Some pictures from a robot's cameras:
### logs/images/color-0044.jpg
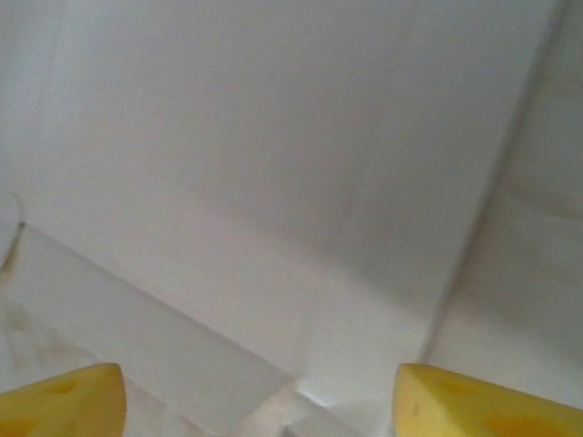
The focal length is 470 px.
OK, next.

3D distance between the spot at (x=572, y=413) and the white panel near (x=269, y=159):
9.6 cm
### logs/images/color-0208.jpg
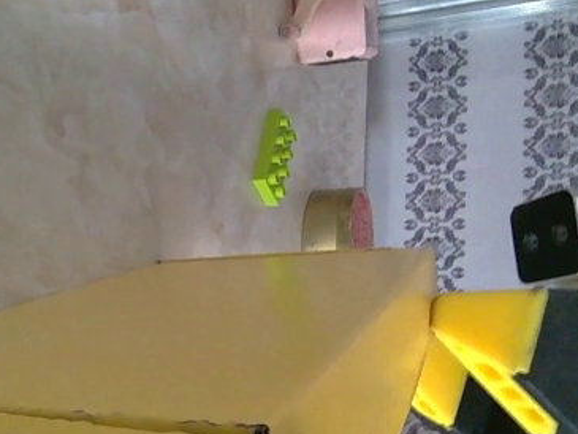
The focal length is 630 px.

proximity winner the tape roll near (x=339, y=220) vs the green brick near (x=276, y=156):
the green brick
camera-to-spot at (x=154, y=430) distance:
8.9 cm
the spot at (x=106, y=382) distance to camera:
10.9 cm
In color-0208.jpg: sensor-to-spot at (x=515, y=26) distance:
81.8 cm
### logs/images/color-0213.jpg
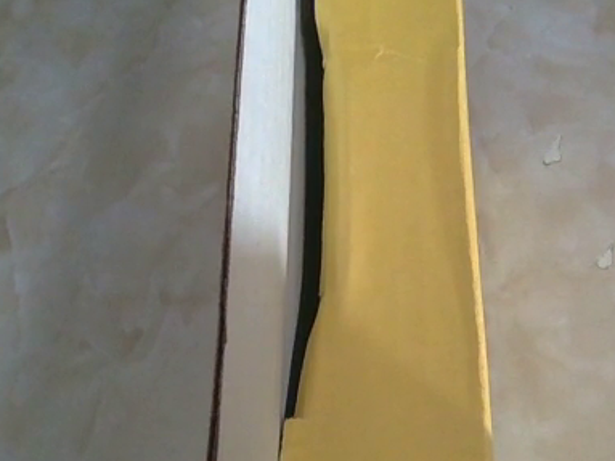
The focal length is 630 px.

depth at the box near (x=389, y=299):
9.1 cm
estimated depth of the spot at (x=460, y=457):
7.9 cm
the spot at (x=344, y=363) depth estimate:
8.6 cm
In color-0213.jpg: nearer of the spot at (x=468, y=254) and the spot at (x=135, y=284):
the spot at (x=468, y=254)
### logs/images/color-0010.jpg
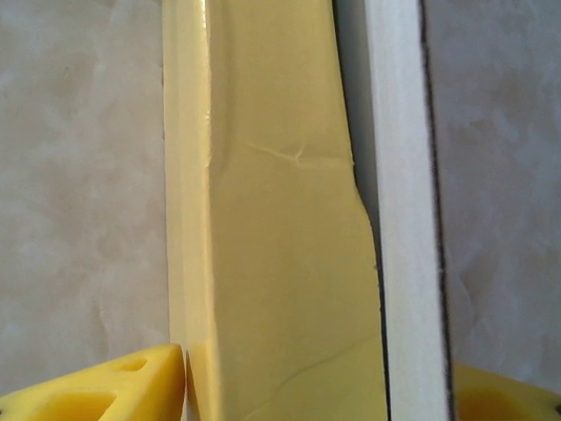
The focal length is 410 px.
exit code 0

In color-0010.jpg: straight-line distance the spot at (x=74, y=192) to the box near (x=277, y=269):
14.2 cm
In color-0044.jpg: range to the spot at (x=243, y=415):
14.8 cm
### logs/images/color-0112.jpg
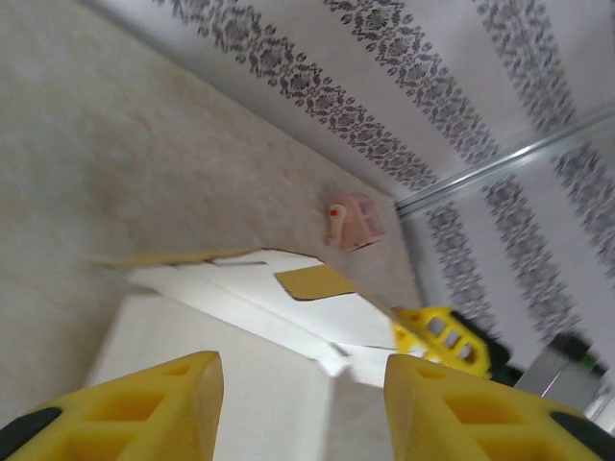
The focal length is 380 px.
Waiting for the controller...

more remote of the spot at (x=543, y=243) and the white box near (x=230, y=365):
the spot at (x=543, y=243)
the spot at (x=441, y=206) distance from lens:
86.5 cm
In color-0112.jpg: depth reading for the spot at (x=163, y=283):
31.8 cm
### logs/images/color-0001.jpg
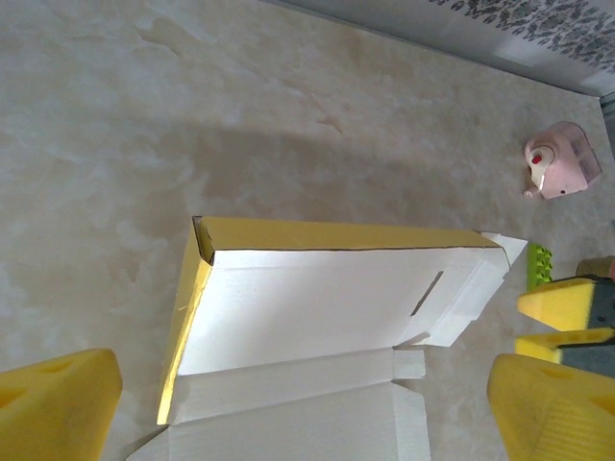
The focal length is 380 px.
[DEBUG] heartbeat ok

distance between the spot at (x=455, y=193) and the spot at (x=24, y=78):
40.1 cm
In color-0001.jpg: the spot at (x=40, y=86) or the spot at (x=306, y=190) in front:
the spot at (x=40, y=86)
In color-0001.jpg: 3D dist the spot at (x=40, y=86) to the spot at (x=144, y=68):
7.0 cm
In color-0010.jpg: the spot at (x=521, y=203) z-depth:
27.1 cm
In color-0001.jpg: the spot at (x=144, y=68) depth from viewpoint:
27.9 cm
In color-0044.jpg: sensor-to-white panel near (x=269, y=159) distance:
14.1 cm
